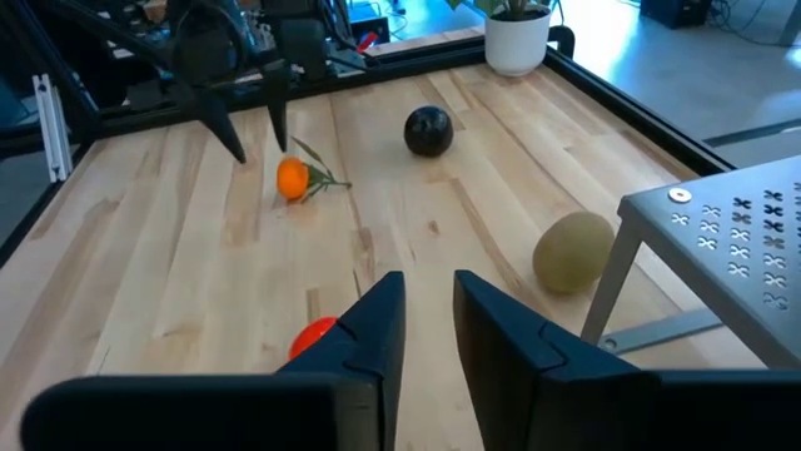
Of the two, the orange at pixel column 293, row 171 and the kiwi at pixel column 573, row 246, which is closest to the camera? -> the kiwi
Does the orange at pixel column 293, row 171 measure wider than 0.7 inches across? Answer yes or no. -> yes
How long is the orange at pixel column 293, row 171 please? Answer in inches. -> about 1.8 inches
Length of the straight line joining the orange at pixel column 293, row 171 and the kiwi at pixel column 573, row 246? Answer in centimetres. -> about 28.4 centimetres
